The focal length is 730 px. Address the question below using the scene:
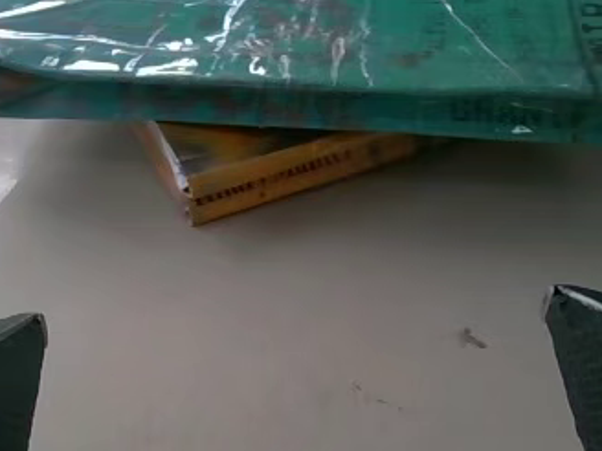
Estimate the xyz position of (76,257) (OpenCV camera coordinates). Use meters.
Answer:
(-0.073, 0.010, 0.229)

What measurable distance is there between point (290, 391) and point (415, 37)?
4.95 inches

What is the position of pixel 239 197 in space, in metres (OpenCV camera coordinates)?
(-0.021, -0.009, 0.241)

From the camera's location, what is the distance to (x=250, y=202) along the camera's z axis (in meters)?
0.24

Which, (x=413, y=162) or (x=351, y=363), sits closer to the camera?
(x=351, y=363)

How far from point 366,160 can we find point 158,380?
10.9 centimetres

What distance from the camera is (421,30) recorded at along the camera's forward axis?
0.821 ft

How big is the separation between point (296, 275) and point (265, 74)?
64mm

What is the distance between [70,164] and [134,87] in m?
0.05

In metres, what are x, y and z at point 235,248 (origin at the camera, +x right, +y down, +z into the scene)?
(-0.021, 0.008, 0.233)

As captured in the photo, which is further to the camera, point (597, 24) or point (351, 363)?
point (597, 24)

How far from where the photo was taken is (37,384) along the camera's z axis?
0.309 feet

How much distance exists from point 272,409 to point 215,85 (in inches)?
4.14

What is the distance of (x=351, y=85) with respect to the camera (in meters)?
0.23

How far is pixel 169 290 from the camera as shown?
21.8cm

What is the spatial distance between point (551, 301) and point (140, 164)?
191mm

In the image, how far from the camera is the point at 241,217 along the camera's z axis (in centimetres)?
24.5

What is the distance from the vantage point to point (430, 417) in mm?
185

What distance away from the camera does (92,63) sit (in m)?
0.24

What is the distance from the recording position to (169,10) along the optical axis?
256 millimetres
